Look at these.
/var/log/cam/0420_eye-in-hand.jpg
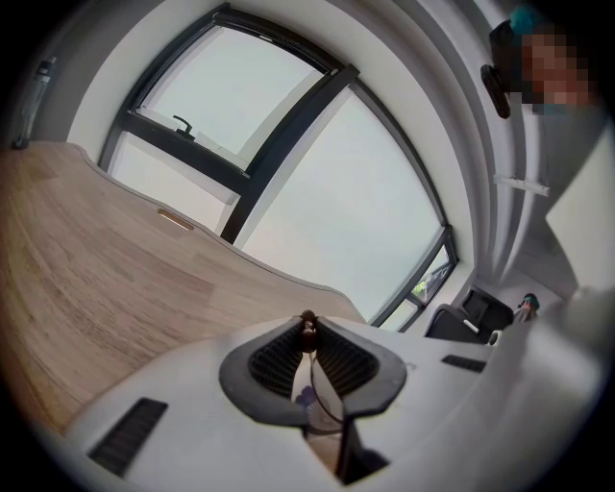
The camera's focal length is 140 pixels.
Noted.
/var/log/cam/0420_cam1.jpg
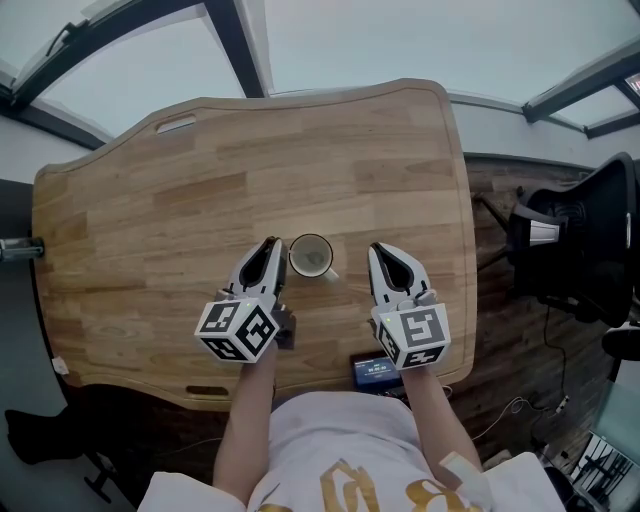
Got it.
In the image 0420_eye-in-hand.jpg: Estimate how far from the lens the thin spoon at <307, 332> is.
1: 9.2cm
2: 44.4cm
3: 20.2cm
1
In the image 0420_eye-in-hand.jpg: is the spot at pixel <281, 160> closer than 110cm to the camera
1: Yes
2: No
1
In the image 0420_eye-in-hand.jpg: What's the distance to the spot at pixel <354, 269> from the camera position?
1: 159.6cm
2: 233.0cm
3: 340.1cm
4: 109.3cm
4
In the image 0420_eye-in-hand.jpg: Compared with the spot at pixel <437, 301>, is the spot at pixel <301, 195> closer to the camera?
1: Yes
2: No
1
